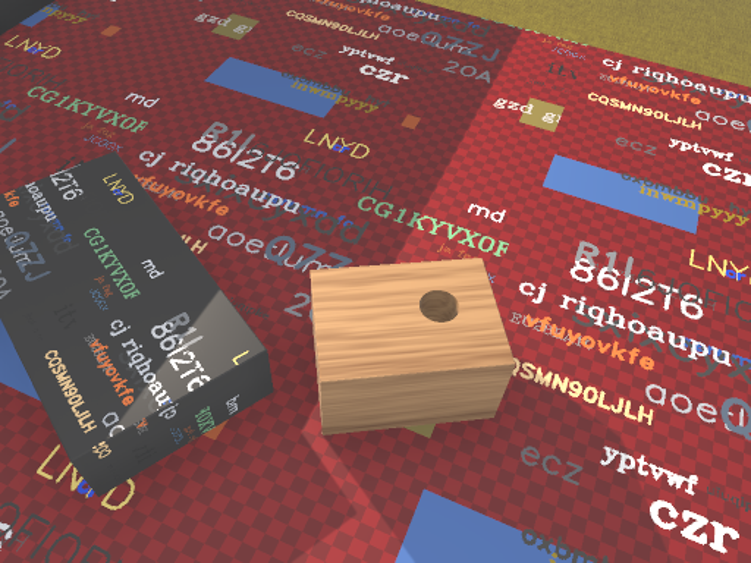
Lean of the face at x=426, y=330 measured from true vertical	90 degrees
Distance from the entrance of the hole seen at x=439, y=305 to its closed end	2.8 cm
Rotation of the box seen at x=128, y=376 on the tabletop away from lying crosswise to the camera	53 degrees
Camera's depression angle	51 degrees
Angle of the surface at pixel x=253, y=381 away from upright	0 degrees
